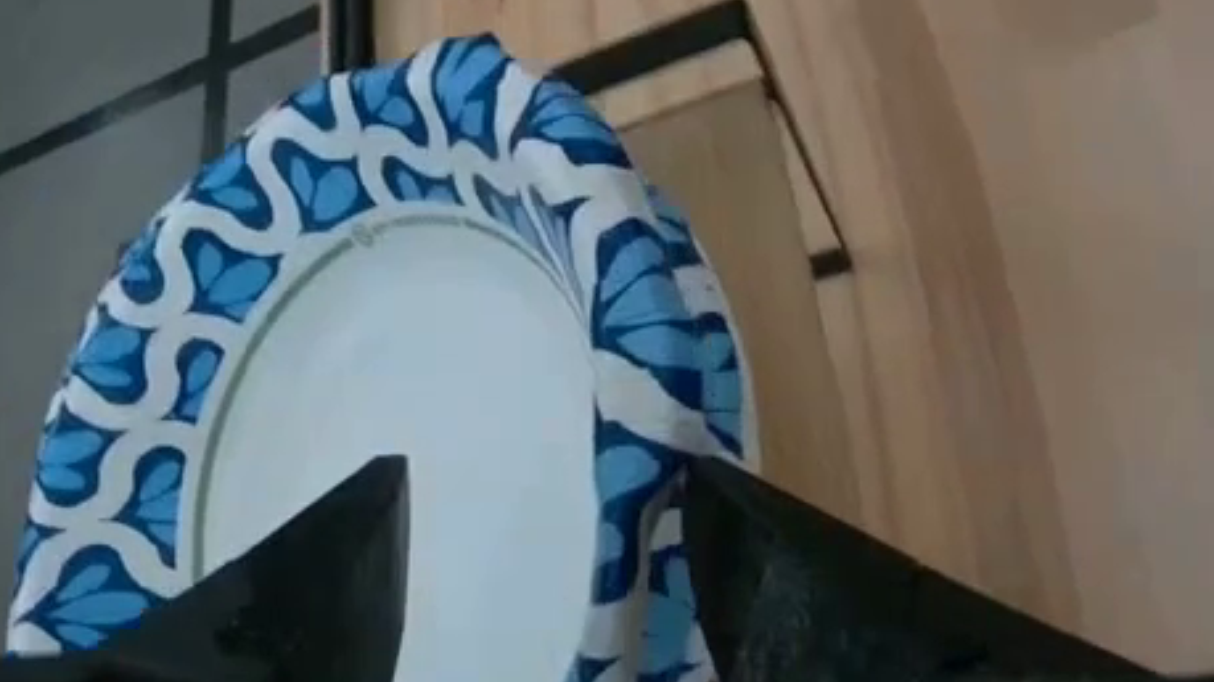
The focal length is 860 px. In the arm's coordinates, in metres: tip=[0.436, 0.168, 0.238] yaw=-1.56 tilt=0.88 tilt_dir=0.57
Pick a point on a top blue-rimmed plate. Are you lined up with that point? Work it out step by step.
Top blue-rimmed plate: pixel (400, 371)
Spot straight below the gripper: (648, 529)
Gap right in the image ≈ -0.075 m
Gap up in the image ≈ 0.051 m
Image right, in the arm's axes = (cos(yaw), sin(yaw)) = (cos(-1.56), sin(-1.56)) = (0.011, -1.000)
Image up, in the arm's axes = (-sin(yaw), cos(yaw)) = (1.000, 0.011)
Move = gap right · image right + gap up · image up = -0.075 · (0.011, -1.000) + 0.051 · (1.000, 0.011) = (0.050, 0.076) m
Goal = tip + move = (0.436, 0.168) + (0.050, 0.076) = (0.486, 0.244) m
Distance to move = √(0.050² + 0.076²) = 0.091 m
Lined up (within 0.02 m)? 0.091 ≥ 0.02, so no
